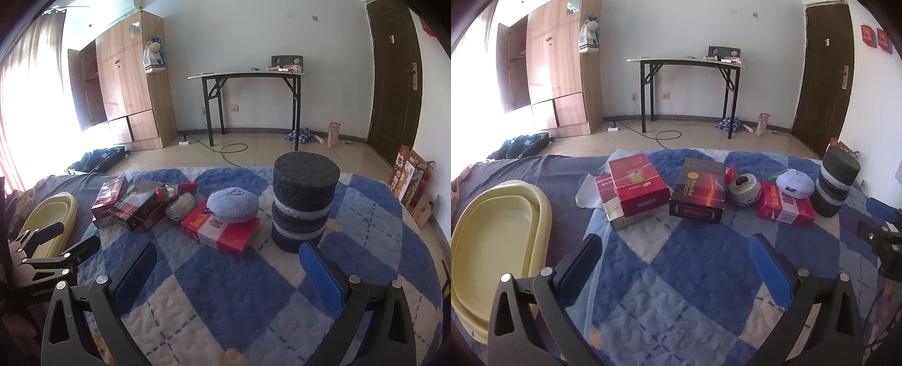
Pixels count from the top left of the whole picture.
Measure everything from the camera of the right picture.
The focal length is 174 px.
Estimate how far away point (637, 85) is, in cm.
161.0
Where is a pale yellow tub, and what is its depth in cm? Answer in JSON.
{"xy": [538, 202], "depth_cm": 19.6}
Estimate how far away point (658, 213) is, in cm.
22.1
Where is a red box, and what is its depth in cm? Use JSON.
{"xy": [637, 185], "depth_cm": 19.4}
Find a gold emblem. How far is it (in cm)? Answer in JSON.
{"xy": [693, 175], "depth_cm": 20.3}
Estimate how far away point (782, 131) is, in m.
1.891
